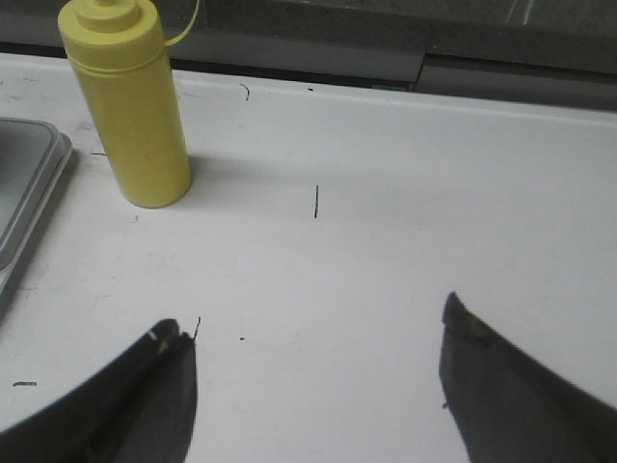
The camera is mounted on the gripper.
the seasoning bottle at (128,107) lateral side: left
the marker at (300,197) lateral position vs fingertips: no marker in view
